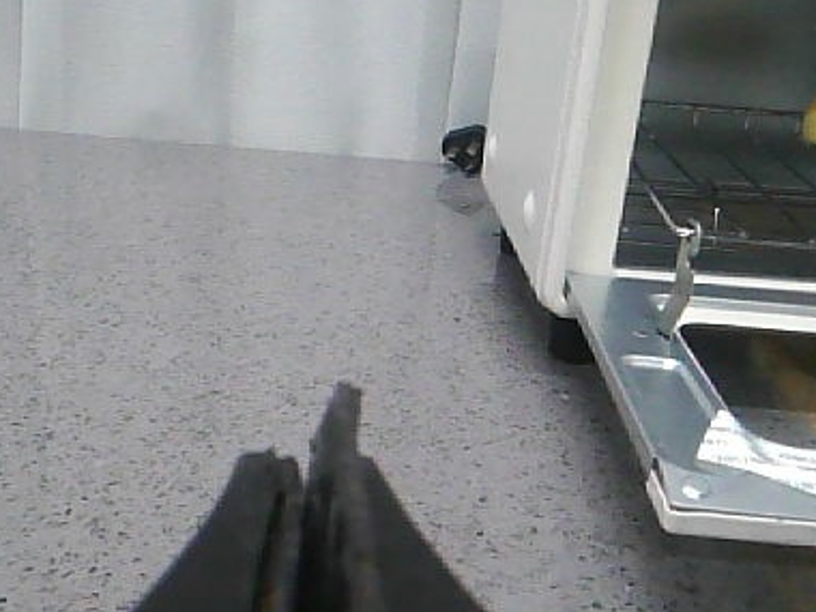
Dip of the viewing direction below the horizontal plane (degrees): 20
